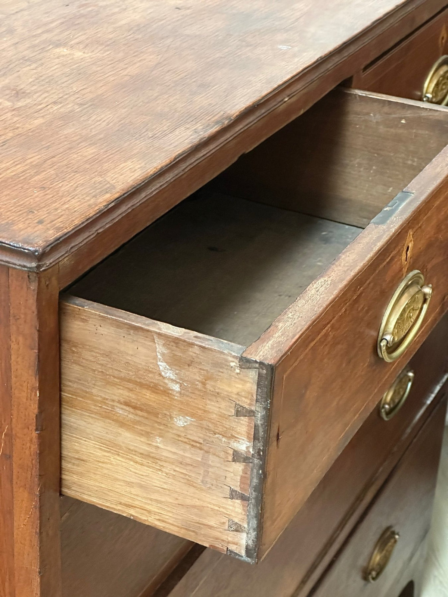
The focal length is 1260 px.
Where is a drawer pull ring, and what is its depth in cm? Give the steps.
Location: (403, 316)
Opposite edges: (385, 359), (421, 272)
Span in the image = √((421 − 385)² + (359 − 272)²) = 94 px
Real span ≈ 7.5 cm
Distance = focal length × real span / span in the image = 1260 × 7.5 / 94 = 100.5 cm
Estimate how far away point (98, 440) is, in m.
0.872
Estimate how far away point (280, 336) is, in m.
0.812
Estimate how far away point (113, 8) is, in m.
1.181
